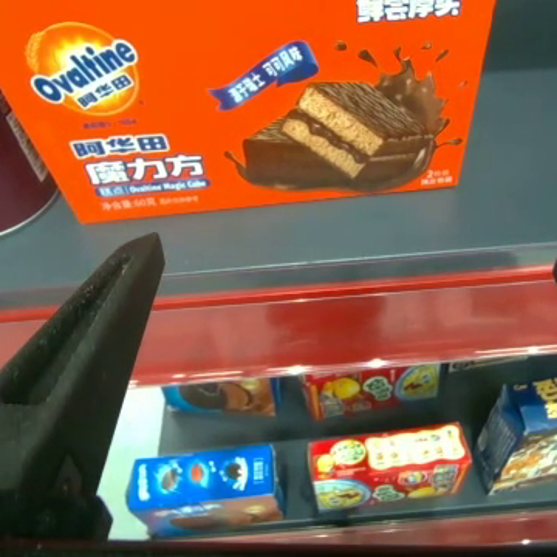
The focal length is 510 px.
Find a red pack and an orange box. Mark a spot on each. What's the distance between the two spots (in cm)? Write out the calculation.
Red pack: at (389, 466), depth ~ 45.2 cm
Orange box: at (206, 105), depth ~ 18.3 cm
Offset across the image ~ 24.9 cm
Depth offset = 45.2 - 18.3 = 26.9 cm
Distance = sqrt(offset across the image**2 + depth offset**2) = sqrt(24.9**2 + 26.9**2) = 36.7 cm
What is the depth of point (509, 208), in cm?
21.5
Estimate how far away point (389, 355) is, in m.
0.210
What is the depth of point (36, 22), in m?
0.156
